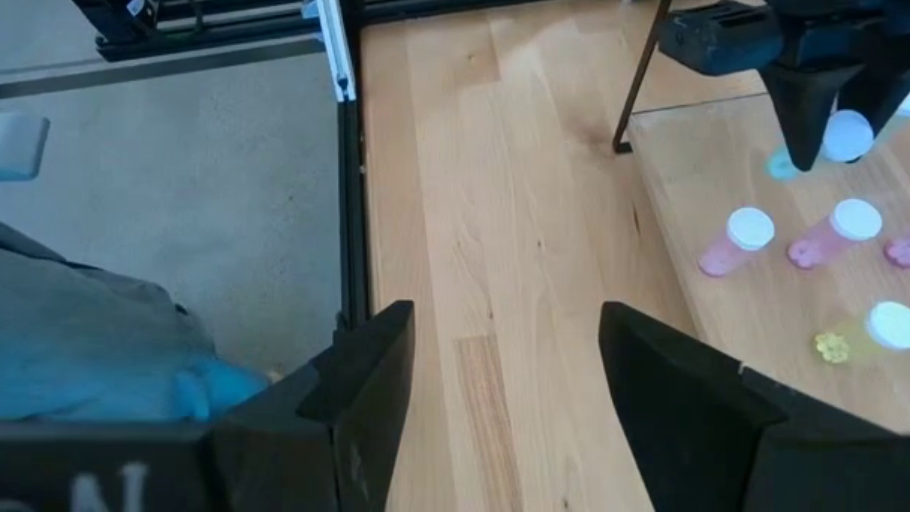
**whats the distance to the small pale yellowish bottle @ x=886, y=331 from the gripper fingers
A) 24.0 inches
B) 11.1 inches
C) 51.5 inches
D) 5.2 inches**
B) 11.1 inches

